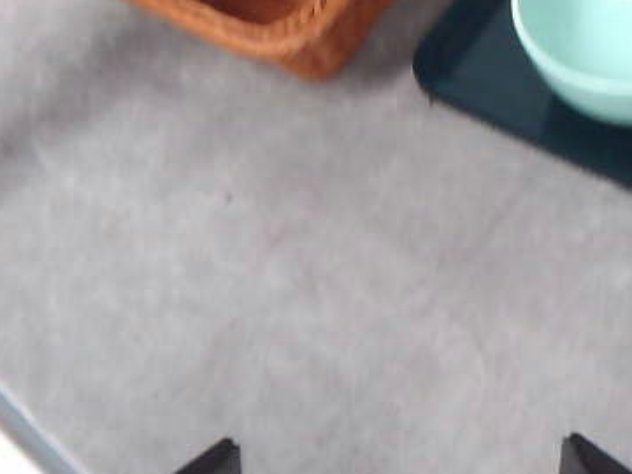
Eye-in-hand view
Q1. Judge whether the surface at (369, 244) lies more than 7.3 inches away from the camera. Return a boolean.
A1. True

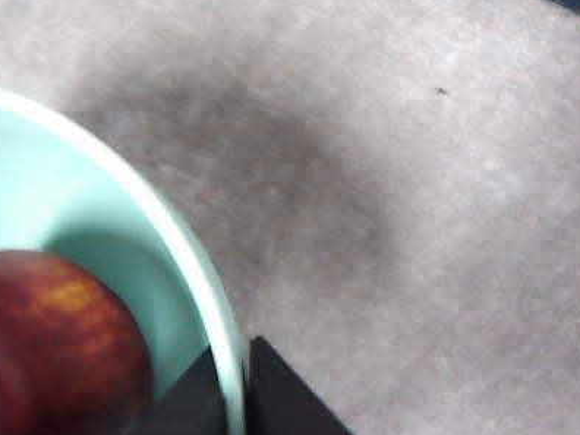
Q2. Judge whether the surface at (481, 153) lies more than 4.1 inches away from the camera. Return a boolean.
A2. True

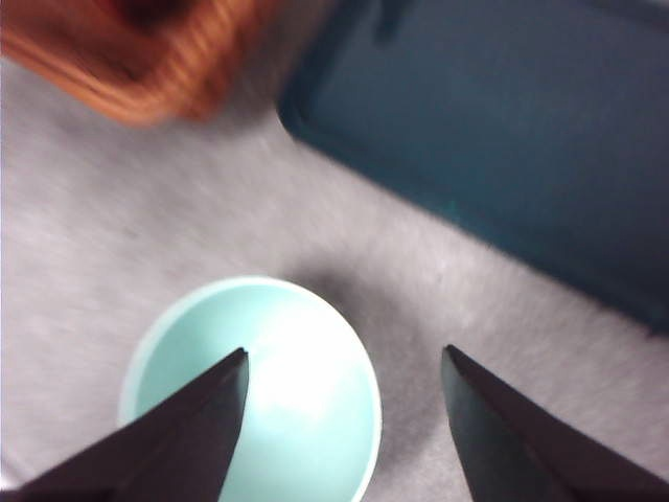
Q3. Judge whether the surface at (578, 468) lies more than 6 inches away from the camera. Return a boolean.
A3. False

